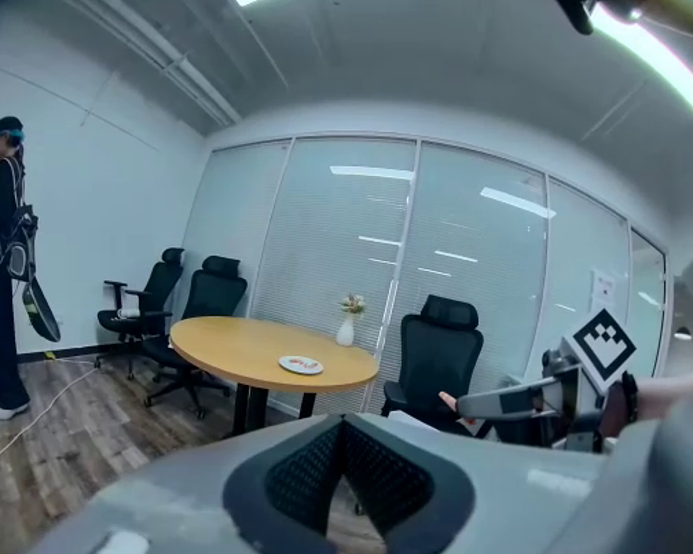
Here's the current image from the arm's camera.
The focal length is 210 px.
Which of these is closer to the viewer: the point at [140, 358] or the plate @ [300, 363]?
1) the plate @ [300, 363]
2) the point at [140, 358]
1)
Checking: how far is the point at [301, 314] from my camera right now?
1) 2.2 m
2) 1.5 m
2)
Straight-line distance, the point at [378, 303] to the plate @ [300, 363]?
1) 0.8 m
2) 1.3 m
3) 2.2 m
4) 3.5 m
1)
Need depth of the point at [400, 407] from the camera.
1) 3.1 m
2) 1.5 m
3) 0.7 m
3)
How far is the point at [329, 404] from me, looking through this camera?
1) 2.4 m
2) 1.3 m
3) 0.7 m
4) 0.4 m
2)
